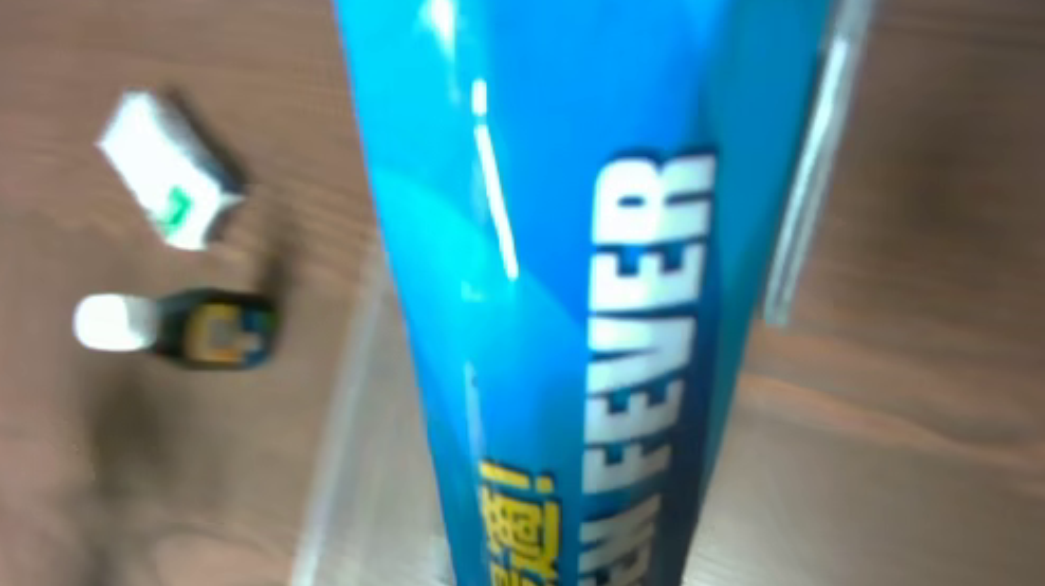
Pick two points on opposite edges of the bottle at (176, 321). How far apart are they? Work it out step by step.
Physical size ~ 4.0 cm
Endpoints: (176, 295), (176, 362)
Size in pixels = 362 - 295 = 67 px
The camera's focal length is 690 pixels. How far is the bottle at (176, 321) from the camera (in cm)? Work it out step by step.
Depth = focal length * physical size / size in pixels = 690 * 4.0 / 67 = 41.2 cm
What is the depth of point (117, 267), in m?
0.534
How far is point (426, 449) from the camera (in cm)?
41.9
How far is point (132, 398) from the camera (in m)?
0.522
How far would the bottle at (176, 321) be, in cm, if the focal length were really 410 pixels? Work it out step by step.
Depth = focal length * physical size / size in pixels = 410 * 4.0 / 67 = 24.5 cm
